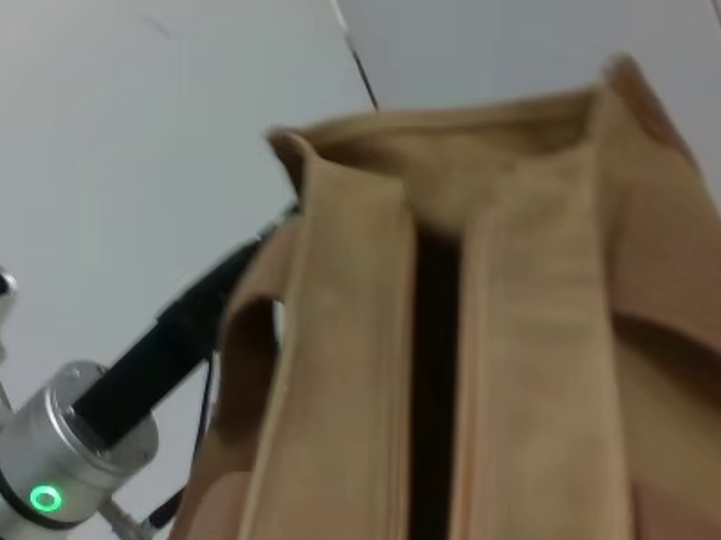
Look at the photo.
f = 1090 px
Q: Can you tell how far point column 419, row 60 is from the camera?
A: 37 in.
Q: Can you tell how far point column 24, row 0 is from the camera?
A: 34 in.
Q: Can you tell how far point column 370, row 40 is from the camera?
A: 38 in.
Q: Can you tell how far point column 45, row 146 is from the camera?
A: 34 in.
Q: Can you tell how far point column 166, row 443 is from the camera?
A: 35 in.
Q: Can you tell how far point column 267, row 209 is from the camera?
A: 38 in.
